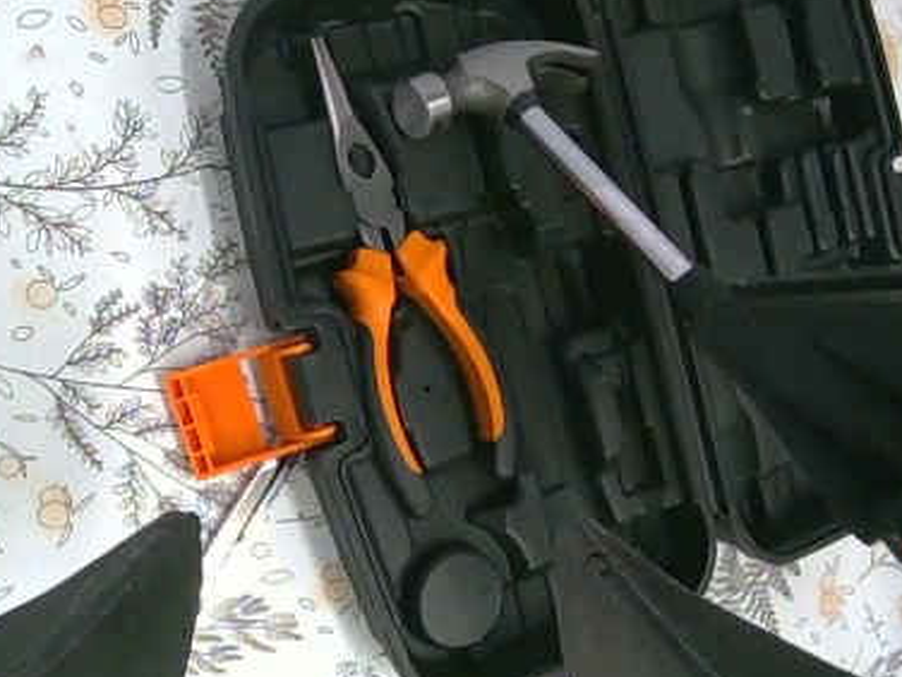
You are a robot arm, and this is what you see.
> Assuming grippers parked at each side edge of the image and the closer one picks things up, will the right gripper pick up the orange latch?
No
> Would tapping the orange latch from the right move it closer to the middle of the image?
No
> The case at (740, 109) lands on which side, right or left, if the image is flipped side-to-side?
Left
